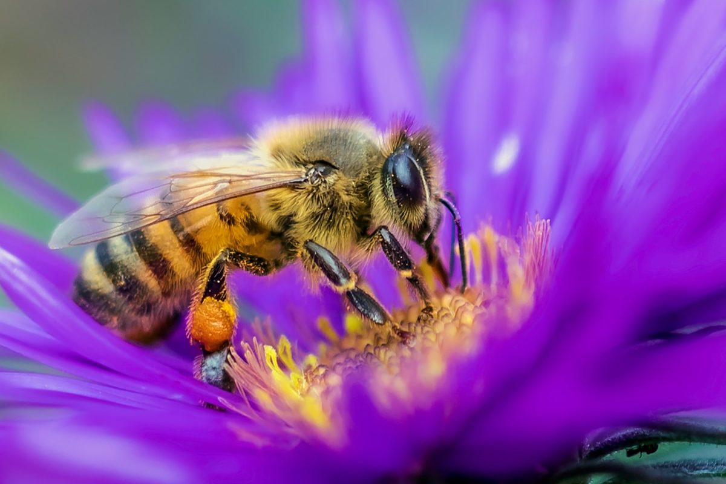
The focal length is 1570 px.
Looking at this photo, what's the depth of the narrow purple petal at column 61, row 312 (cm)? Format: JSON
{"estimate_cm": 5}
